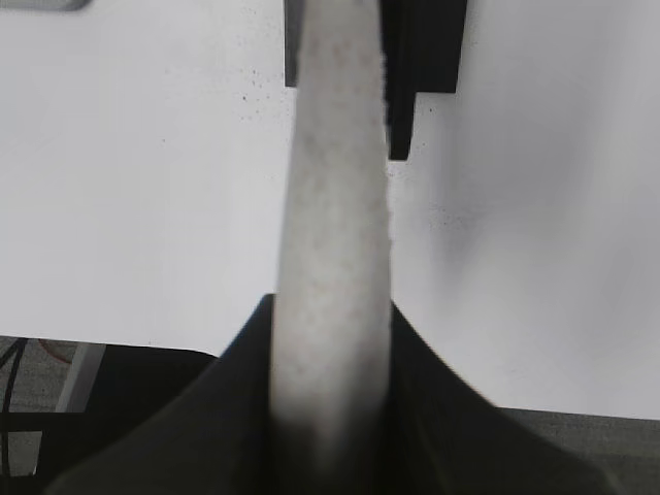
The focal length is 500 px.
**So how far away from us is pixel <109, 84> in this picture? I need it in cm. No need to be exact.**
about 25 centimetres

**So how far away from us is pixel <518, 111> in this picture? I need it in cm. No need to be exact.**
about 24 centimetres

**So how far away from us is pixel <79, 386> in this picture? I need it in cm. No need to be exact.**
about 61 centimetres

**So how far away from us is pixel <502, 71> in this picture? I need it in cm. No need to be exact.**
about 23 centimetres

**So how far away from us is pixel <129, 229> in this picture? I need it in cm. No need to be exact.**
about 28 centimetres

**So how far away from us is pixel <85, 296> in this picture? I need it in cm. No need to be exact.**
about 31 centimetres

